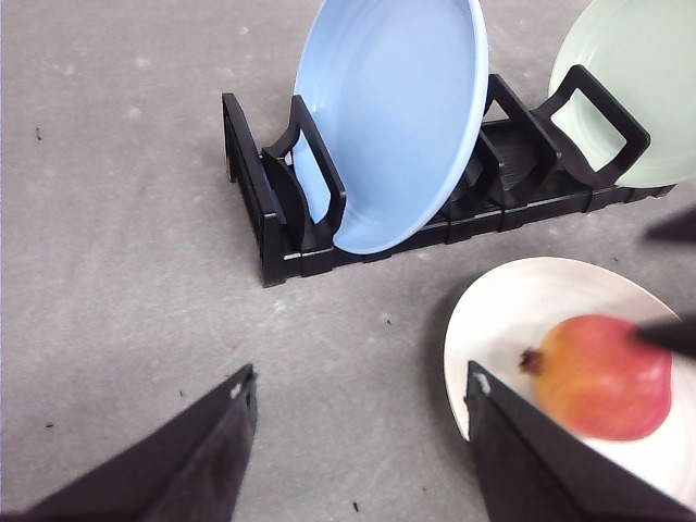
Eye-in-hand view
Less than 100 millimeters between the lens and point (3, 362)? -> no
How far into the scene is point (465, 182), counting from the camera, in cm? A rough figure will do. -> 42 centimeters
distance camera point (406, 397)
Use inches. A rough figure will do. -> 13 inches
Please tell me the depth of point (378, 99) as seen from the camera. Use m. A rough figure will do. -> 0.36 meters
